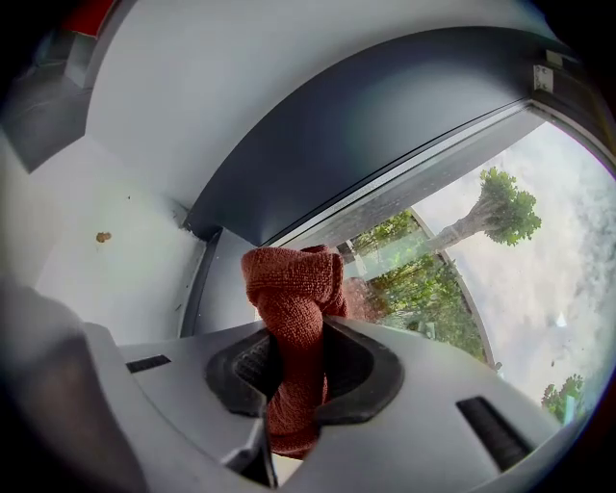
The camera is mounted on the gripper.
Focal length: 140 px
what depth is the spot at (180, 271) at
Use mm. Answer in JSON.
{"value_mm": 149}
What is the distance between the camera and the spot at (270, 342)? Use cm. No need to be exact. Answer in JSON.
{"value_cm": 7}
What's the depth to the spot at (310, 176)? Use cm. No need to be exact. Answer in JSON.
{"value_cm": 15}
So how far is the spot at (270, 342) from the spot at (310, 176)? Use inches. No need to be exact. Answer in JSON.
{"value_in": 6}
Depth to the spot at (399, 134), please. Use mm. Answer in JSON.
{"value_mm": 116}
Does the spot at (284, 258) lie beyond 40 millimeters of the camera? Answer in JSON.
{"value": true}
